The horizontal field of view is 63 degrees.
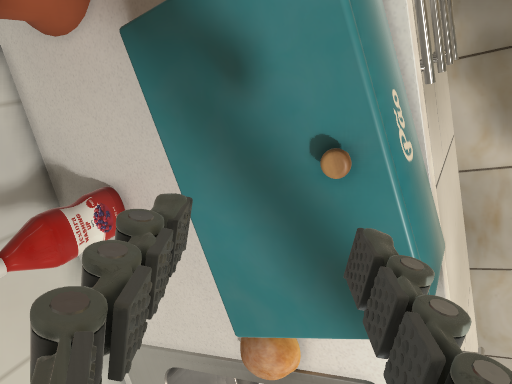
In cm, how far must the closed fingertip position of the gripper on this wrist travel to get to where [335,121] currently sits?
18.4

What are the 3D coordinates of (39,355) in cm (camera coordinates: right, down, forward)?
(-4.3, 3.3, 8.3)

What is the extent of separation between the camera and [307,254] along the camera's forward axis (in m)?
0.358

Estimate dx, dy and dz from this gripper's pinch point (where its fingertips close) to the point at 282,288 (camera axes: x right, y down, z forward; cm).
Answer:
(1.9, 6.6, 23.5)

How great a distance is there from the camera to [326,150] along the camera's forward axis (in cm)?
31.8

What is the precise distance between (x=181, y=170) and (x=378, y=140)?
0.610 ft

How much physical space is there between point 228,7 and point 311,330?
28.6 cm

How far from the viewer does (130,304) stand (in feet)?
0.302

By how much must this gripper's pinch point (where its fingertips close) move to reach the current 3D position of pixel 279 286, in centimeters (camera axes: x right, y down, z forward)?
(1.7, 6.4, 23.6)

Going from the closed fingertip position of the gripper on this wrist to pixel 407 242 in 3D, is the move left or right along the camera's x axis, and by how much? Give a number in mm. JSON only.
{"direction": "right", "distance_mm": 109}

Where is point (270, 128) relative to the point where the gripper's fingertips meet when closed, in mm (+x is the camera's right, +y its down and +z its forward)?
(6, -75, 186)

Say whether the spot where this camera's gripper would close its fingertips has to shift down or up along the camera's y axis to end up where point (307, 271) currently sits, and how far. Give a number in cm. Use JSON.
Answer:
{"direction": "down", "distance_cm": 4.6}

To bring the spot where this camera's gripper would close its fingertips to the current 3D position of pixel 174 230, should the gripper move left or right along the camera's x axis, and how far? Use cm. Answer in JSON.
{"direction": "left", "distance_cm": 3.2}

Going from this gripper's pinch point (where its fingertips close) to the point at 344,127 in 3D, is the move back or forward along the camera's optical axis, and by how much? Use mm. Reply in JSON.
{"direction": "forward", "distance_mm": 158}

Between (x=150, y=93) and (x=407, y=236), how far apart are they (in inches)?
9.98

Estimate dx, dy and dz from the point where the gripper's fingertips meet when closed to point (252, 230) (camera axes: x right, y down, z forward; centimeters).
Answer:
(-0.8, 1.1, 22.9)

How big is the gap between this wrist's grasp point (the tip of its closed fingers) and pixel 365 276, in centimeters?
3.4

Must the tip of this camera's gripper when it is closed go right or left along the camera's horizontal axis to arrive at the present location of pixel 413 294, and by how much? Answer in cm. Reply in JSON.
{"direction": "right", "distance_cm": 4.0}

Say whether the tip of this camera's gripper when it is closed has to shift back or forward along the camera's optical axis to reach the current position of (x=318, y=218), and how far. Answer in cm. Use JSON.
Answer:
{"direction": "forward", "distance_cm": 19.3}

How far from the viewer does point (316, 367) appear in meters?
0.587
